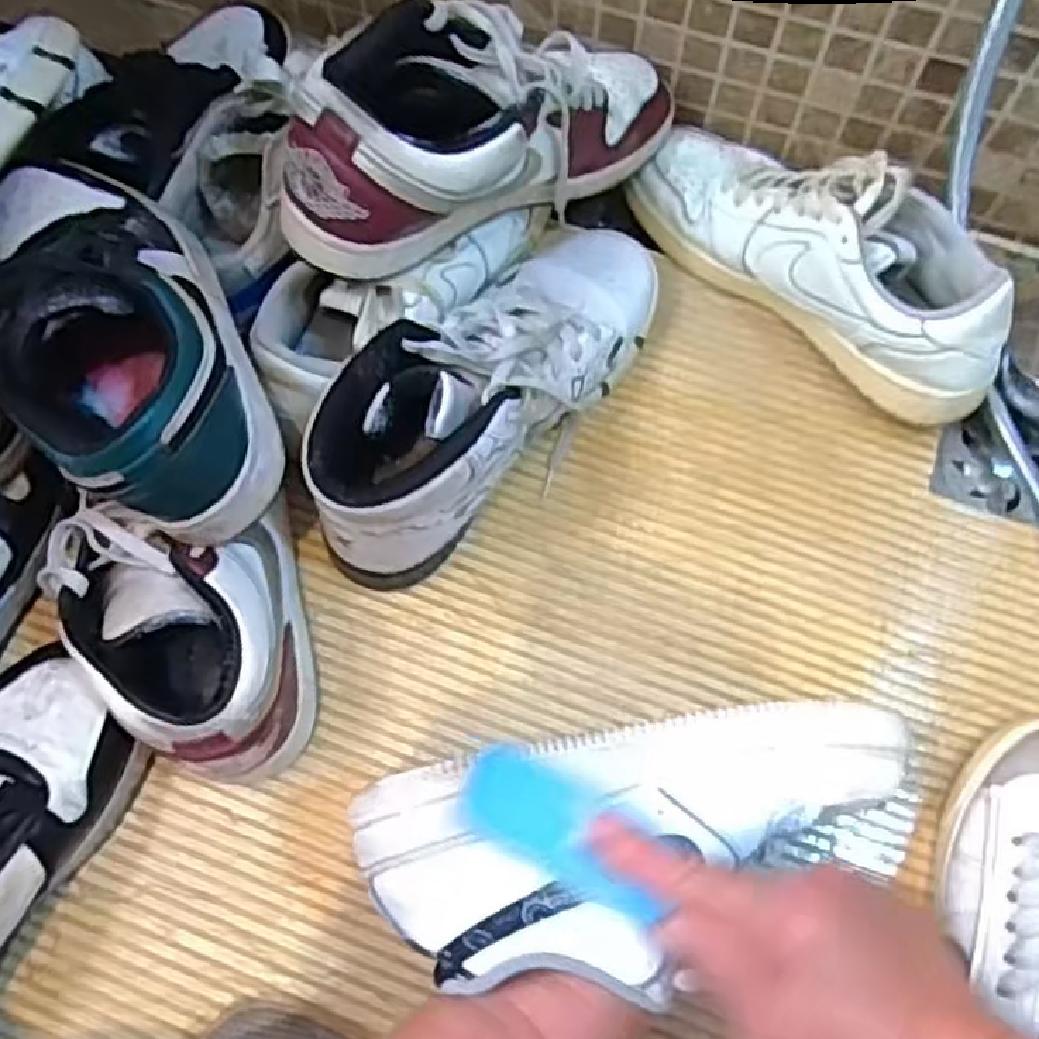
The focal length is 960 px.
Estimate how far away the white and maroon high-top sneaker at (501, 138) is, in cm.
54.8
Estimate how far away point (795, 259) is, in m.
0.544
